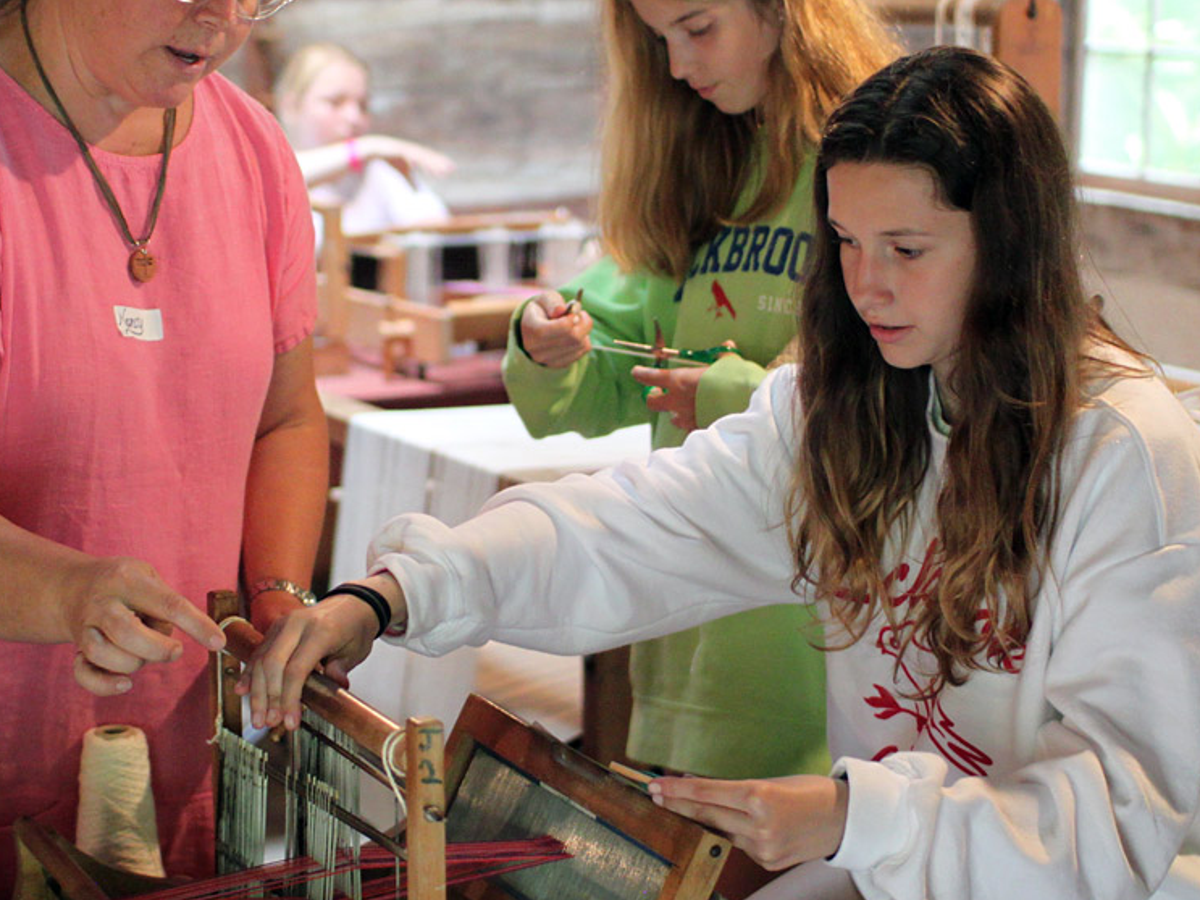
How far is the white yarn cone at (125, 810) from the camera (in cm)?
139.4
